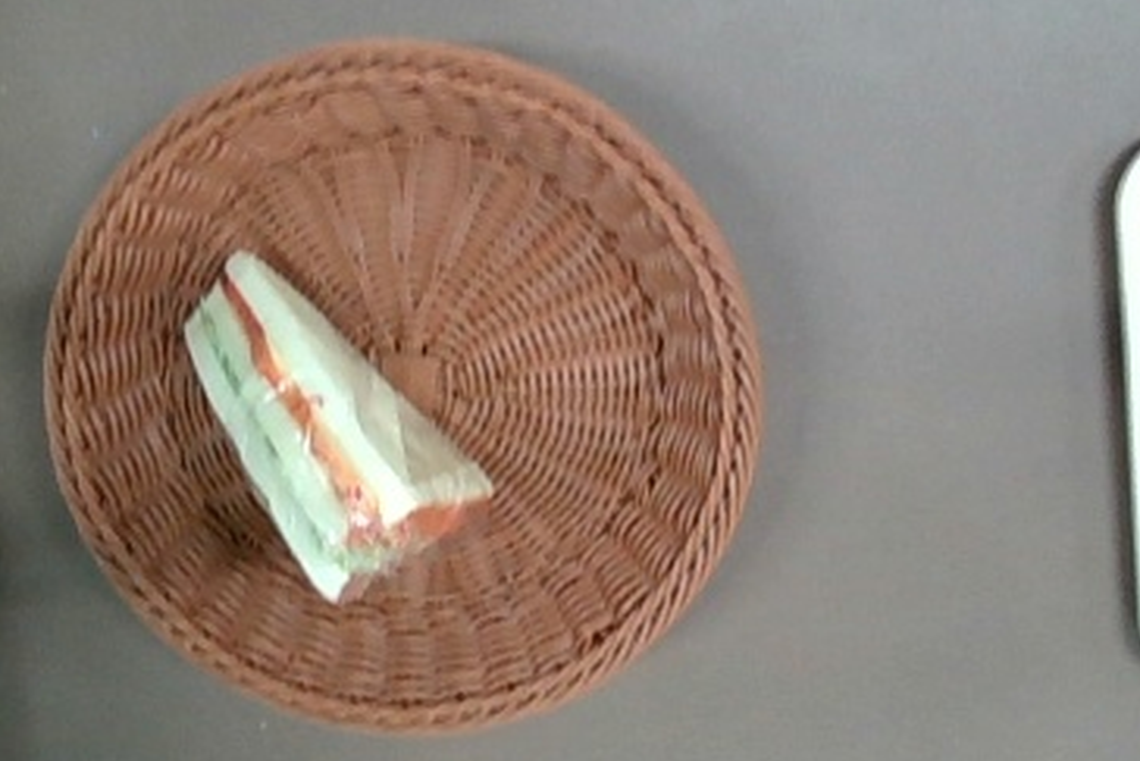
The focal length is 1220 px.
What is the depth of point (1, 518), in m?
0.56
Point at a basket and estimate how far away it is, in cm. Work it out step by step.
Pixel: (609, 230)
Edges: (45, 386), (759, 386)
Size in the image = 759 − 45 = 714 px
True size ≈ 28.9 cm
Depth = focal length × true size / size in the image = 1220 × 28.9 / 714 = 49.4 cm
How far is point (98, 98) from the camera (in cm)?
52.7
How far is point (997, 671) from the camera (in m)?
0.58
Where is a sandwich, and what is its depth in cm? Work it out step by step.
Pixel: (324, 433)
Edges: (251, 486), (368, 367)
Size in the image = √((368 − 251)² + (486 − 367)²) = 167 px
True size ≈ 6.5 cm
Depth = focal length × true size / size in the image = 1220 × 6.5 / 167 = 47.5 cm
